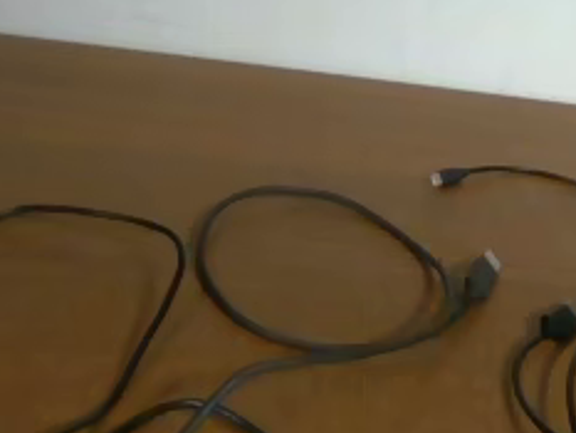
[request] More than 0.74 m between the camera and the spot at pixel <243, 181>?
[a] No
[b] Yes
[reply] a
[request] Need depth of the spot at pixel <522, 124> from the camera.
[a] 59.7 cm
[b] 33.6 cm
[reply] a
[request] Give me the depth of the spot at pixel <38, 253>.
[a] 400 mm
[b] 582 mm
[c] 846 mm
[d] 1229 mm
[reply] a
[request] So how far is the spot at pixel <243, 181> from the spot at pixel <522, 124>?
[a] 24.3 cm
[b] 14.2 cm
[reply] a
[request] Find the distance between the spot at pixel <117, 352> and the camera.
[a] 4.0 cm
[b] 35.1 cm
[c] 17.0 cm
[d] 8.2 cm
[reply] b
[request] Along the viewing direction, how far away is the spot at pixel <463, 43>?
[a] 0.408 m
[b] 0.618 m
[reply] b
